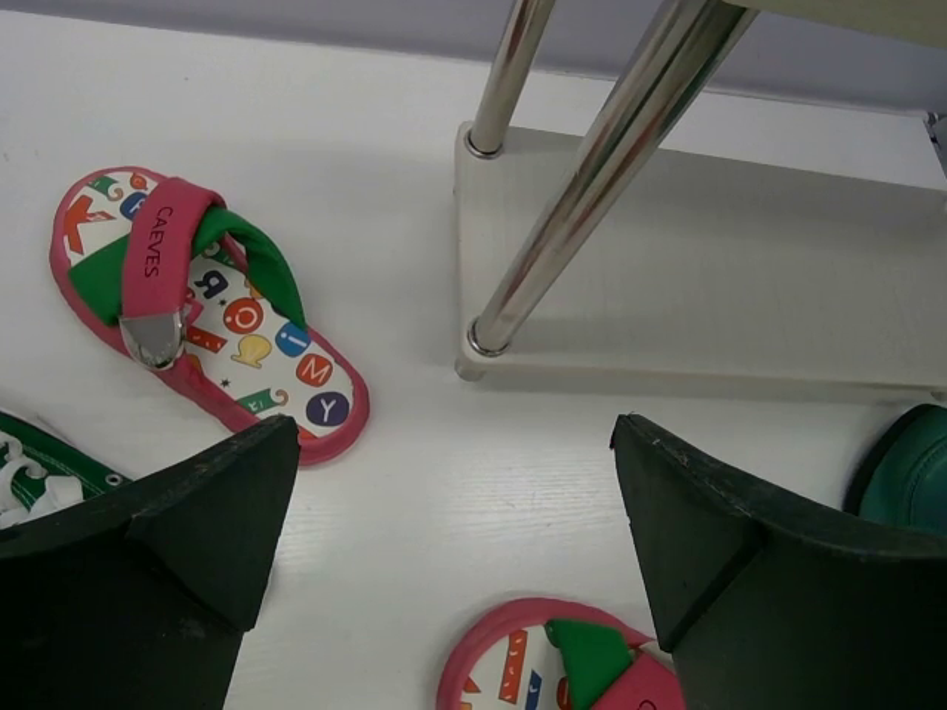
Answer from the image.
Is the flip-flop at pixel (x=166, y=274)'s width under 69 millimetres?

no

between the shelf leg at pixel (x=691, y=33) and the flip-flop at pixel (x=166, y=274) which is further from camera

the flip-flop

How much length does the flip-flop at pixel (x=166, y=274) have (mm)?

around 247 millimetres

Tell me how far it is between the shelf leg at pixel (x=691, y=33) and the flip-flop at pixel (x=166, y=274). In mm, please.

around 303 millimetres

